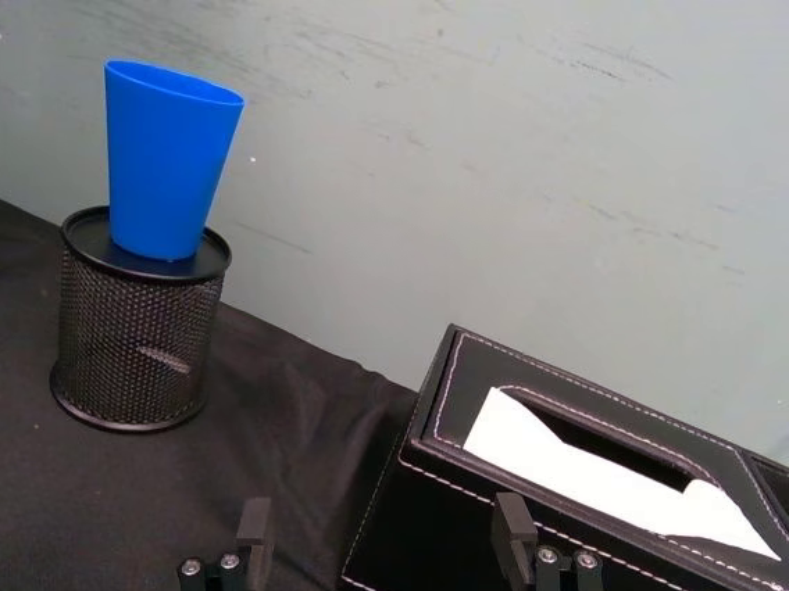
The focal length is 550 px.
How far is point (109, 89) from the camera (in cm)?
23.5
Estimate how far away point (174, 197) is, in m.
0.252
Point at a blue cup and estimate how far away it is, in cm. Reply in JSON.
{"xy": [172, 121], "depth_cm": 23.0}
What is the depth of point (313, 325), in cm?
78.4
